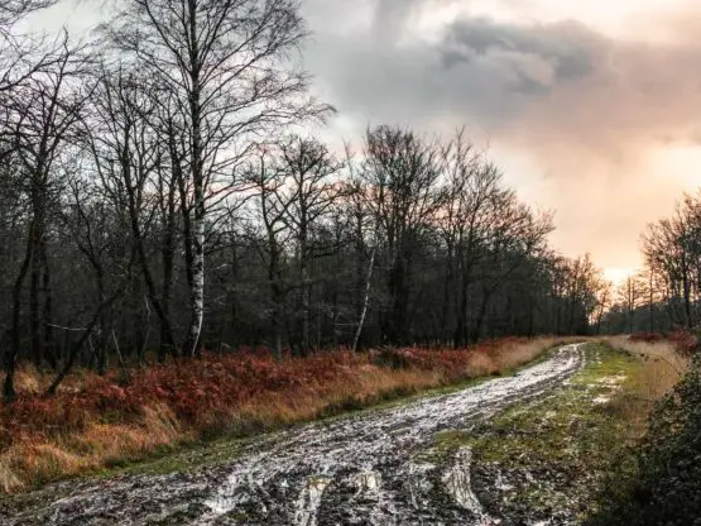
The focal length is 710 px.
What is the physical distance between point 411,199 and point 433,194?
2.86 meters

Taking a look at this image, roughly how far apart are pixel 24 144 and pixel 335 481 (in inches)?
212

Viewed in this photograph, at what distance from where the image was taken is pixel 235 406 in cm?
1348

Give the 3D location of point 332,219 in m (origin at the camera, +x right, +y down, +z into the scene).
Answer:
(-1.01, -2.28, 38.10)

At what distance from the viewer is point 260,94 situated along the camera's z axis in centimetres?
1878

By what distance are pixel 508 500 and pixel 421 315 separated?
55.1 m

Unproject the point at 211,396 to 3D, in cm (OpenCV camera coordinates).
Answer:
(-276, 265, 1371)

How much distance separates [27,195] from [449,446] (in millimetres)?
7422

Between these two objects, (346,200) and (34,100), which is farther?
(346,200)

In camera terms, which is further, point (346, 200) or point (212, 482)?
point (346, 200)

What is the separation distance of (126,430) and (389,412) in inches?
241

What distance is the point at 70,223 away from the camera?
17276mm

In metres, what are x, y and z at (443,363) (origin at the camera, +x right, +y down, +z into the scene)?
(3.34, 3.67, 25.80)

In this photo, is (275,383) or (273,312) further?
(273,312)

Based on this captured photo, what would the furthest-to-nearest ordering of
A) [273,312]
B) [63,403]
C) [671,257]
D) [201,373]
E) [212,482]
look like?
[671,257] > [273,312] > [201,373] > [63,403] > [212,482]

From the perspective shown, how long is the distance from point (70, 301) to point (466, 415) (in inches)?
1169

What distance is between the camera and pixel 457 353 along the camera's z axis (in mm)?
30912

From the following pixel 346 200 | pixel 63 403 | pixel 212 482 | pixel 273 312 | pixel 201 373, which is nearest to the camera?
pixel 212 482

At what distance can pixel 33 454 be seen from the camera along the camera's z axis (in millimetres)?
9218

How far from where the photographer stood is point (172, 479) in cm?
847

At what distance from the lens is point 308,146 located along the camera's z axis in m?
30.8

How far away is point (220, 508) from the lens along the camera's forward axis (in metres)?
7.02

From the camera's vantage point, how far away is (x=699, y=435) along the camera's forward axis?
6516mm
